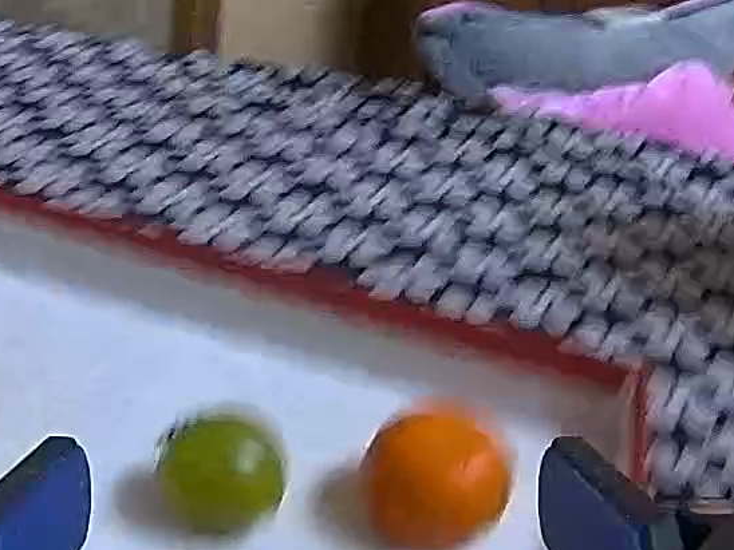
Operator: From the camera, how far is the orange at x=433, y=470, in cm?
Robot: Roughly 26.8 centimetres
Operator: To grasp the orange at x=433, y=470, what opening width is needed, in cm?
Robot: Roughly 4.2 centimetres
